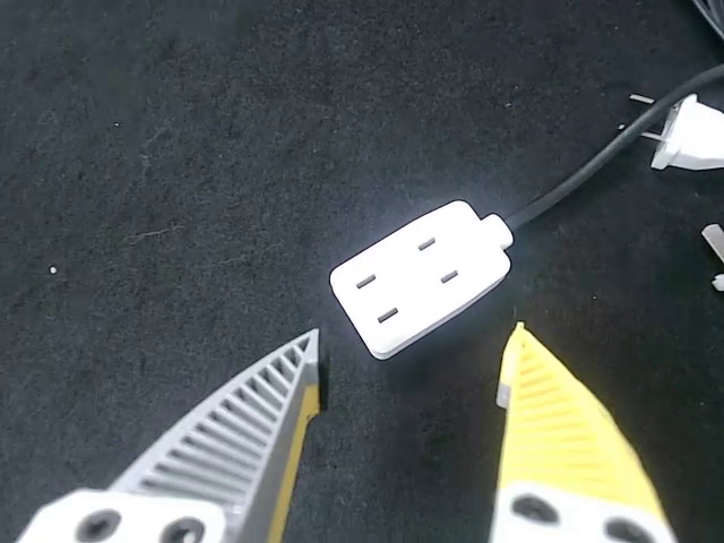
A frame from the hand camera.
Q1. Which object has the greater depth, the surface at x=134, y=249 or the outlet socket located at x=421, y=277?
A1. The surface at x=134, y=249.

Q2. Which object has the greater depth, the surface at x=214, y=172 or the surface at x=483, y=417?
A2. The surface at x=214, y=172.

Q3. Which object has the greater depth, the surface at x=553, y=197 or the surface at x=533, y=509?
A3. The surface at x=553, y=197.

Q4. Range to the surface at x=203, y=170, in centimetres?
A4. 18.6 centimeters.

